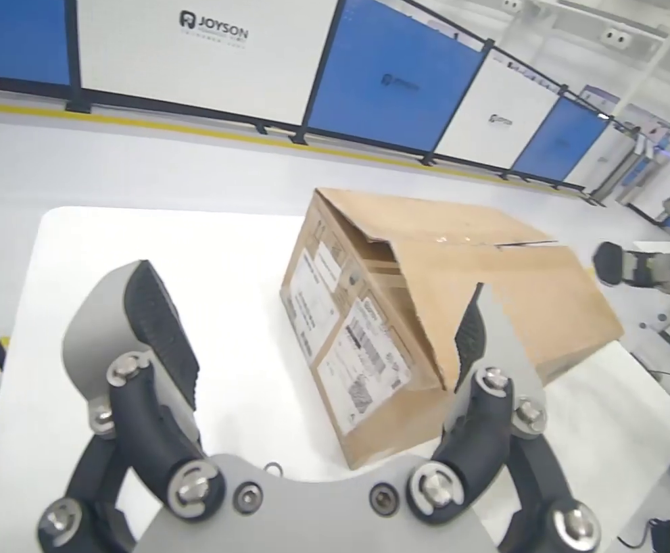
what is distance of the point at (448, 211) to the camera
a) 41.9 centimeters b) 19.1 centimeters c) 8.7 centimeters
a
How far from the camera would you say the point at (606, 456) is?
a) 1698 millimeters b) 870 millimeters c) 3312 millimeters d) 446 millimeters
d
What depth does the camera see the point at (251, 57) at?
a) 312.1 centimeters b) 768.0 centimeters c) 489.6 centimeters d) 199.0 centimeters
d
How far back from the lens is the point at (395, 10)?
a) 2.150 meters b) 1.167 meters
a
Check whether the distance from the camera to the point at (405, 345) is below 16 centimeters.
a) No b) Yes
a
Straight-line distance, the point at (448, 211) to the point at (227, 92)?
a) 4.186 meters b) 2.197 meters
b
